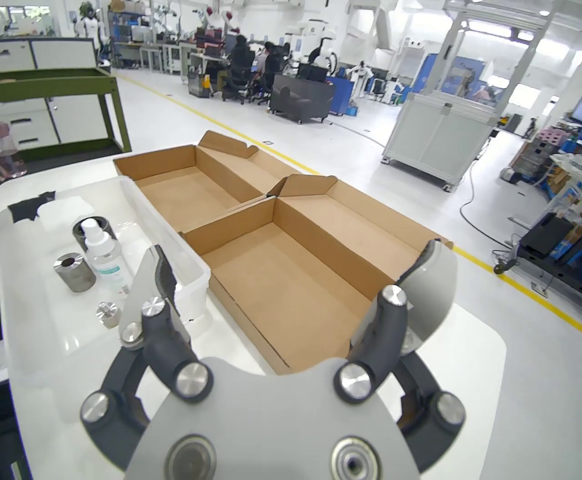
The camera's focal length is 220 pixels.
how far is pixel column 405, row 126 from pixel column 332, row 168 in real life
Approx. 0.92 m
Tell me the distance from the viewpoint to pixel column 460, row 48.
Approx. 1.87 m
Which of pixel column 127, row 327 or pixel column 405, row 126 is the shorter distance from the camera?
Pixel column 127, row 327
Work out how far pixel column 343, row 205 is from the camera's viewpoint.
Approx. 0.58 m
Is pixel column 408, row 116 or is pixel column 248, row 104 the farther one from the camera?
Pixel column 248, row 104
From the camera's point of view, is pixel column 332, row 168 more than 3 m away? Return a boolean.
False
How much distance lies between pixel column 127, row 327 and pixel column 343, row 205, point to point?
Approx. 0.56 m
